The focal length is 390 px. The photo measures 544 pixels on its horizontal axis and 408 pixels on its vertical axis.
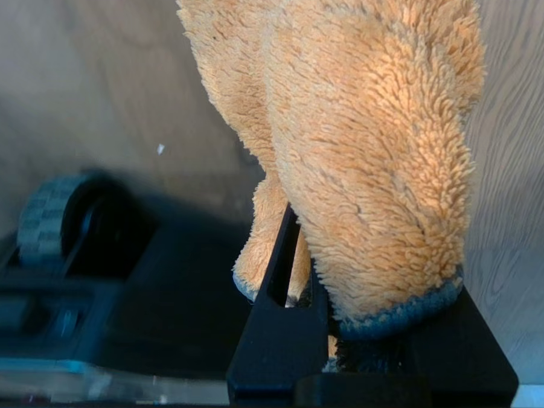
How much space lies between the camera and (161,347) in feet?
1.19

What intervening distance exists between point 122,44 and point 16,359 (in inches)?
11.29

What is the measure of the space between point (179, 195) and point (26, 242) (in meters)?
0.17

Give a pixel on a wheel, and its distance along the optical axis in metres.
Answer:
(52,216), 0.441 metres

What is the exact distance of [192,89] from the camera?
0.40 m

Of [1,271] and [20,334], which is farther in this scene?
[1,271]

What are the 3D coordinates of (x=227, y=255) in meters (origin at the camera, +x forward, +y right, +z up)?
(0.508, -0.055, -0.064)

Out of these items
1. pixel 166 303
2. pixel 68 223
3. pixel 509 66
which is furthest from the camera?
pixel 68 223

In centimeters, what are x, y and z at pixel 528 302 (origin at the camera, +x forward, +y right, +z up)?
(63.4, 44.9, -17.4)

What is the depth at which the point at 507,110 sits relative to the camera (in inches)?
14.37

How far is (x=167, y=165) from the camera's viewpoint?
1.618 ft

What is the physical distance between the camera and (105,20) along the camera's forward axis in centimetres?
36.2

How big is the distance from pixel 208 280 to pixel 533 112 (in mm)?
392

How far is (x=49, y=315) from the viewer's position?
0.38 m

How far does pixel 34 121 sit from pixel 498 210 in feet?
1.87

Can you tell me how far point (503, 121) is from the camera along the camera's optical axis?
37.4 cm

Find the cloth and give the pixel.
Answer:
(365,133)

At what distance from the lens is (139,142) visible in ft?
1.55

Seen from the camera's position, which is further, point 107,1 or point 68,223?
point 68,223
